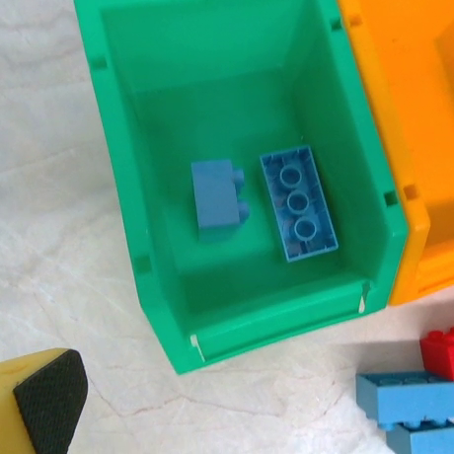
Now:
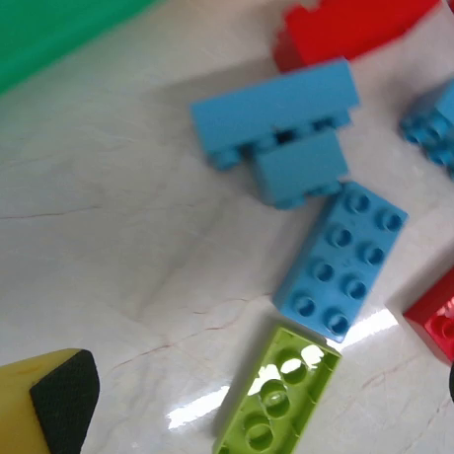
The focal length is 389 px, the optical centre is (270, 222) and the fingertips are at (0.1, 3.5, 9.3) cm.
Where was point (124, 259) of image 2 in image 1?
out of view
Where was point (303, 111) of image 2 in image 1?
[446, 411]
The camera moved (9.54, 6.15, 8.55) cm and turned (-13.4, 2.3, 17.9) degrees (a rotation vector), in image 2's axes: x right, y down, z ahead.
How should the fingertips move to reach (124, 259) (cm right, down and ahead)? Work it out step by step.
In image 1: out of view, so can't triangulate
Depth by eye: about 16.6 cm
Right of the camera = (x - centre x) * depth / focal length = (124 - 270) * 16.6 / 389 = -6.2 cm
Down from the camera = (y - centre y) * depth / focal length = (259 - 222) * 16.6 / 389 = 1.6 cm
From the fingertips = (right, down, depth) - fingertips = (-6.2, 1.6, 16.6) - (0.1, 3.5, 9.3) = (-6.3, -1.9, 7.3) cm
Is that point where the fingertips would close? no
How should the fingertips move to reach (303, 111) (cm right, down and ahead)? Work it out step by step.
In image 1: (446, 411)
Lens distortion: small
Without the rotation = (446, 411) rotated by (13.4, -2.3, -17.9) degrees = (449, 253)
Disparity in x = 449 - 303 = 146 px
Pixels from centre = 449 - 270 = 179 px
Depth = (focal length * move right - pixels from centre * move ahead) / disparity = (389 * 9.54 - 179 * 8.55) / 146 = (3711.06 - 1530.45) / 146 = 2180.61 / 146 = 14.9 cm
Right of the camera = (x - centre x) * depth / focal length = (303 - 270) * 14.9 / 389 = 1.3 cm
Down from the camera = (y - centre y) * depth / focal length = (111 - 222) * 14.9 / 389 = -4.3 cm
From the fingertips = (right, down, depth) - fingertips = (1.3, -4.3, 14.9) - (0.1, 3.5, 9.3) = (1.2, -7.8, 5.6) cm
Is that point where the fingertips would close? no
